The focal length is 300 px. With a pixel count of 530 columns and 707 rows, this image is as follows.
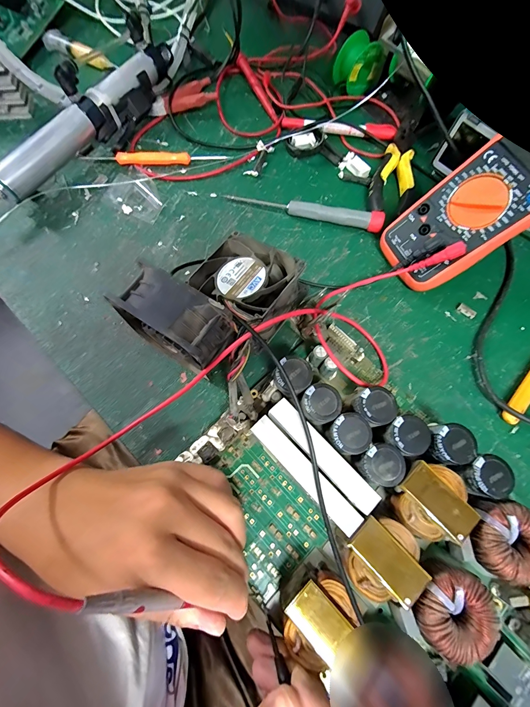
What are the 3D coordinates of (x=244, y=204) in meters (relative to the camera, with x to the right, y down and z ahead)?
(-0.022, -0.164, 0.334)

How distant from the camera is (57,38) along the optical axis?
0.393 m

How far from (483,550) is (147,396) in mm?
277

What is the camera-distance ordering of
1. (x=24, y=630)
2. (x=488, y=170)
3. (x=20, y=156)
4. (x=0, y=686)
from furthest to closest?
(x=20, y=156) > (x=488, y=170) > (x=24, y=630) > (x=0, y=686)

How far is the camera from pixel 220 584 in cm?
16.3

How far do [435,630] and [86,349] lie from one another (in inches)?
13.19

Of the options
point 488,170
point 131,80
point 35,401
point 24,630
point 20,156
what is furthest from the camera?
point 35,401

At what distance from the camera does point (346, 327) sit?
0.291 m

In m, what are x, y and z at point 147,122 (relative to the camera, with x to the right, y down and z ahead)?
(-0.140, -0.274, 0.360)

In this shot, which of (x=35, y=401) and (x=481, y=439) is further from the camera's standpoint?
(x=35, y=401)

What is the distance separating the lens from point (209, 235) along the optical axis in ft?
1.056

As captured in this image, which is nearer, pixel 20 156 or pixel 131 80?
pixel 20 156

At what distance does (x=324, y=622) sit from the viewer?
18.7 cm

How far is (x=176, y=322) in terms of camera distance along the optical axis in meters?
0.200

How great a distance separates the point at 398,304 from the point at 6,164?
39.9cm

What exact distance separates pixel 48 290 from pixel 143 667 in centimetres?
36.9

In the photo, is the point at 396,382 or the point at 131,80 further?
the point at 131,80

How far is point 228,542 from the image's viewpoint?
0.615 feet

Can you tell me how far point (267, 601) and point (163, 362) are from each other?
0.200m

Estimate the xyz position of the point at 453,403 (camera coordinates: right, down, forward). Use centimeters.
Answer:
(16.9, 4.5, 27.2)

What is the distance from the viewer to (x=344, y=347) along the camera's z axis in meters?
0.278

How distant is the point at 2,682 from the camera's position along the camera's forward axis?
0.184 m

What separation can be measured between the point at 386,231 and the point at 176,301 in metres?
0.224
